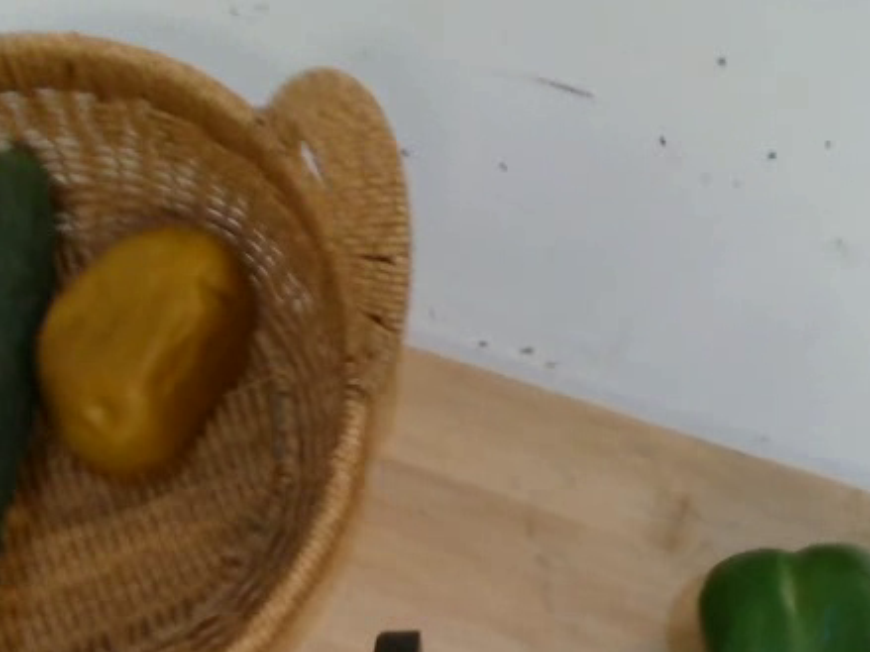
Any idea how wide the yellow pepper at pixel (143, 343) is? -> 0.065 meters
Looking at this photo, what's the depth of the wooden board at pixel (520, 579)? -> 0.427 meters
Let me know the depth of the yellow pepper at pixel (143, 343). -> 0.405 meters
